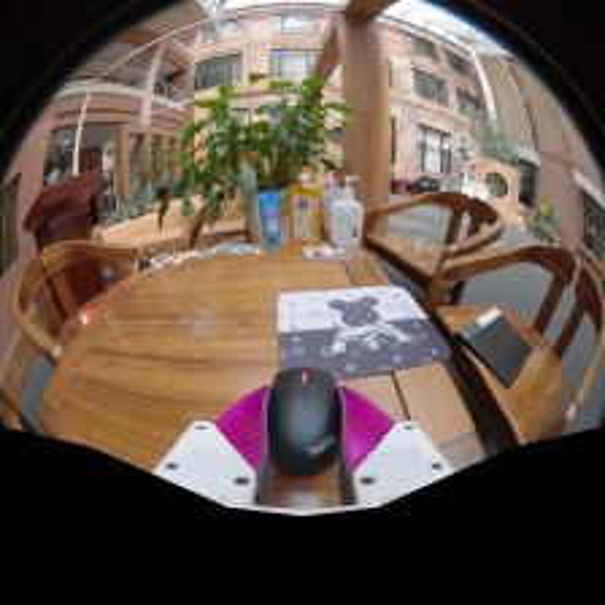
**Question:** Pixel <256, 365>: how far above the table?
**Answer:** 0.0cm

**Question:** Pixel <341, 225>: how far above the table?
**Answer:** 6.5cm

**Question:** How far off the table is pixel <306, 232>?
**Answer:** 4.6cm

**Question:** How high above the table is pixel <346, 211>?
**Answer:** 10.5cm

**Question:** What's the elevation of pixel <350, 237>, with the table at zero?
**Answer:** 3.1cm

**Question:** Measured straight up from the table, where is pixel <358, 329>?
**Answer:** 0.0cm

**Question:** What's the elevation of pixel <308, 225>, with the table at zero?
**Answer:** 6.6cm

